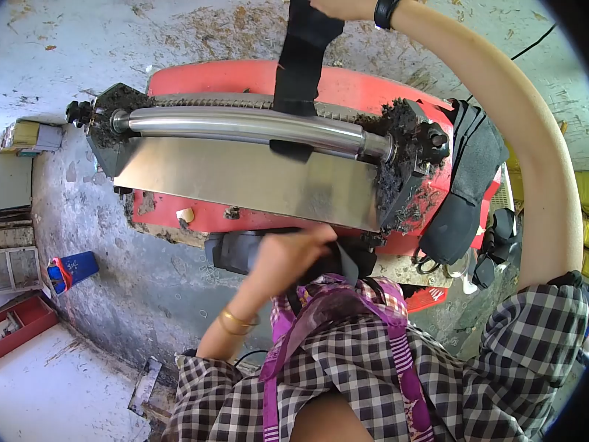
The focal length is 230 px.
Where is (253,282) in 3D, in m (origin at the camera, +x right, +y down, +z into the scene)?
(-0.055, 0.085, 0.298)

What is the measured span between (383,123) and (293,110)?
0.501 ft

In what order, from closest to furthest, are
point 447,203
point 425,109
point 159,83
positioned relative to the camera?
point 425,109 < point 447,203 < point 159,83

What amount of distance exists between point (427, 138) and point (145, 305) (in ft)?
6.078

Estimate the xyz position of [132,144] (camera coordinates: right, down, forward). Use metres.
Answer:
(-0.331, -0.162, 0.361)

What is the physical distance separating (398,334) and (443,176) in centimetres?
20.2

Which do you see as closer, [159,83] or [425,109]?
[425,109]

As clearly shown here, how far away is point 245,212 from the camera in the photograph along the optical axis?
535 mm

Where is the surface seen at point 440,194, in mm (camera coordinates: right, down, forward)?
(196, -34, 256)

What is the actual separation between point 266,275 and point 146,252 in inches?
55.70

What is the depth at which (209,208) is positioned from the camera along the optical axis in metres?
0.532

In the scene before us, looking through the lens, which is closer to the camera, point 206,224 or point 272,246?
point 272,246

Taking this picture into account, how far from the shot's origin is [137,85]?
2.729 feet

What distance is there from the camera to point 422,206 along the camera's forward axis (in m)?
0.276

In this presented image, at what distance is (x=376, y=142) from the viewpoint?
0.922ft

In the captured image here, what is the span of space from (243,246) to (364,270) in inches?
11.71

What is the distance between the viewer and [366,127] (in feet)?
1.129

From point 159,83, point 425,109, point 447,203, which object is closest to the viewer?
point 425,109

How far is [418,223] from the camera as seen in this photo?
301mm

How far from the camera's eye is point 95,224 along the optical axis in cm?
128.3

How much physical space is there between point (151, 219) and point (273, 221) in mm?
354

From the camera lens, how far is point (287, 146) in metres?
0.320
